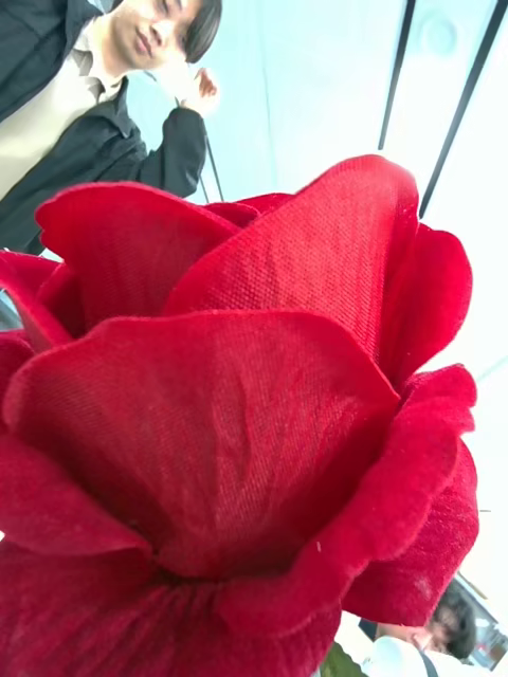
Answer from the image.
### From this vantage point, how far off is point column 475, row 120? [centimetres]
The depth is 160.3 centimetres.

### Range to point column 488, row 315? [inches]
About 95.4 inches.

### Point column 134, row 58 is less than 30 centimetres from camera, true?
No.

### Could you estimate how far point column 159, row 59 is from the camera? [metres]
The depth is 0.761 metres.

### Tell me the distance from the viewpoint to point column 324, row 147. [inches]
91.0 inches or so.

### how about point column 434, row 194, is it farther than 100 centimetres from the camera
Yes.

